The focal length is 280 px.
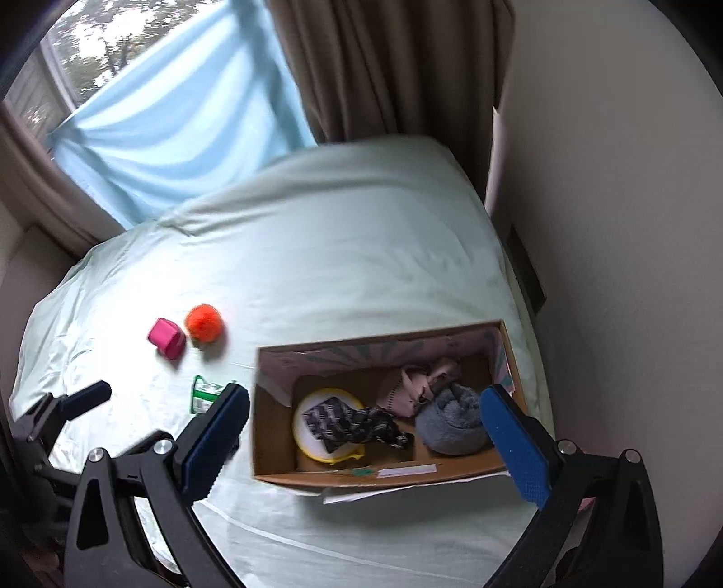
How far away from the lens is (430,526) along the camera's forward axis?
10.38 inches

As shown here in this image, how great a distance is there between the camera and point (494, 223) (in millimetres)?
796

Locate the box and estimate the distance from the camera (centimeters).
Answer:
(361, 479), 25.1 centimeters

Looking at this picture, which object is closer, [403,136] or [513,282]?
[513,282]

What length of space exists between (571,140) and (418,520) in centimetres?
63.8

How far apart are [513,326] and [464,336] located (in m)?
0.119

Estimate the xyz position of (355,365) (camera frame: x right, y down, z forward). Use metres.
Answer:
(-0.011, 0.078, 0.369)

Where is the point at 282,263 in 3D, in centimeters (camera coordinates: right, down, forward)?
(-15.7, -8.4, 51.9)

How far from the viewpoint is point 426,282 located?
43.7cm

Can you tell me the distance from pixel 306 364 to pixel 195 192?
98.3 cm

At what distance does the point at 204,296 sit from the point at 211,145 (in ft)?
2.134

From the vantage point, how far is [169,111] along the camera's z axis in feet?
1.994

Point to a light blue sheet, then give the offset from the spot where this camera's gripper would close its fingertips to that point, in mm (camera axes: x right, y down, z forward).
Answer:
(180,113), offset (-636, -706, 502)

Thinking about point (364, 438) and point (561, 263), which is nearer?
point (364, 438)

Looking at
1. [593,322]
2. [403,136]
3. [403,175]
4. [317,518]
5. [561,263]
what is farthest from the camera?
[403,136]

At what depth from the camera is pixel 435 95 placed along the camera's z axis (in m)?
0.581

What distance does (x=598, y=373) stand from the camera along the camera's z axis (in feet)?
1.193

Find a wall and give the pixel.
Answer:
[609,225]

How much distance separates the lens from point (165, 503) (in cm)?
4.2

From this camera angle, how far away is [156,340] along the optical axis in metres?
0.455
